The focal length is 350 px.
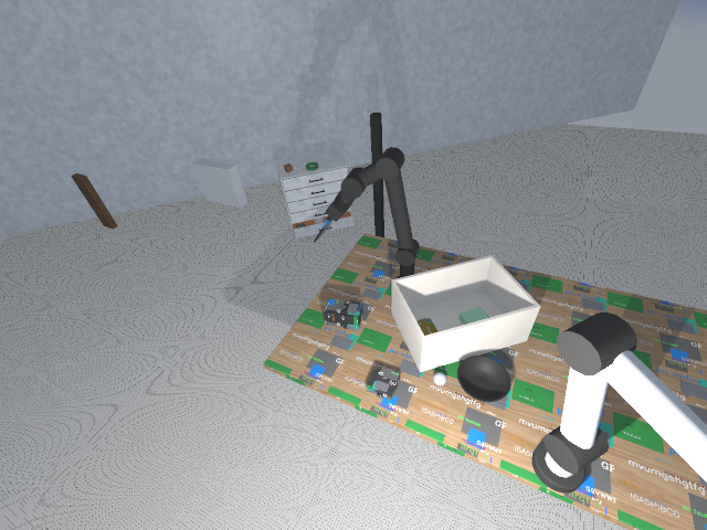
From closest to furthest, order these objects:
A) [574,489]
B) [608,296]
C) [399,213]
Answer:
[574,489]
[399,213]
[608,296]

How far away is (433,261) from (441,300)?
24.2 centimetres

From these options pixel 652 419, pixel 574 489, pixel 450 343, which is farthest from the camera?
pixel 450 343

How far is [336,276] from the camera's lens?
4.818 feet

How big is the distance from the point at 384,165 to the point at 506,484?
143.3 cm

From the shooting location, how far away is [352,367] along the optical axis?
44.50 inches

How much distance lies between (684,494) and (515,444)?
36.3 cm

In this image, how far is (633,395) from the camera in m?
0.595

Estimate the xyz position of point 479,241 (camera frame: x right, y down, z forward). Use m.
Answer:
(1.005, -0.189, 2.763)

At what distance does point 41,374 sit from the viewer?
2.109 m

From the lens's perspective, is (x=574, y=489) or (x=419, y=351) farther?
(x=419, y=351)

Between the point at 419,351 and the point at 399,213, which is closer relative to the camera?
the point at 419,351

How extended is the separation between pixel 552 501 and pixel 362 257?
127.8cm

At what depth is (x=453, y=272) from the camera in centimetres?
122.5

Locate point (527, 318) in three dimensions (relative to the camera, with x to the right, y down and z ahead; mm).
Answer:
(534, 165, 1068)

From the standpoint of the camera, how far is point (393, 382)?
104.8 cm

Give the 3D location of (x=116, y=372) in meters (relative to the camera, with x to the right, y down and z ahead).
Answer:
(-1.417, 0.644, 2.079)

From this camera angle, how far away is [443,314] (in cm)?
126.5

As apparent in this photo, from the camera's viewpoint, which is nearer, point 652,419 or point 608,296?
point 652,419

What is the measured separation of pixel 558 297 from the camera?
1.287 m

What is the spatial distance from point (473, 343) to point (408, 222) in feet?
1.446

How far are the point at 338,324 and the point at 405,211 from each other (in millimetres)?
463

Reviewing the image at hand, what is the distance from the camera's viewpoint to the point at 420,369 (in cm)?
108.6
